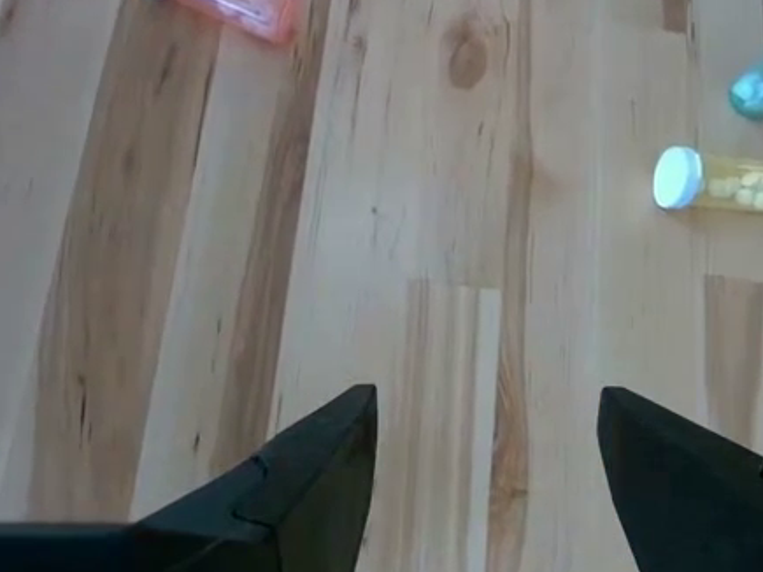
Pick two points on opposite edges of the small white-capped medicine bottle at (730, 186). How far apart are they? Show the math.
Real span ≈ 2.2 cm
Edge pixels: (729, 209), (732, 158)
Span in the image = √((732 − 729)² + (209 − 158)²) = 51 px
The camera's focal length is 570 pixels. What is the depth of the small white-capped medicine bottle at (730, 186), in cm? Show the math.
Depth = focal length × real span / span in the image = 570 × 2.2 / 51 = 24.6 cm
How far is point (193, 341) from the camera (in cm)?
21.3
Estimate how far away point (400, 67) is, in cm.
25.3
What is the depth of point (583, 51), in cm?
27.0
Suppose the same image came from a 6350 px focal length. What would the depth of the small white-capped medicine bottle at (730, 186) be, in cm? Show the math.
Depth = focal length × real span / span in the image = 6350 × 2.2 / 51 = 273.9 cm
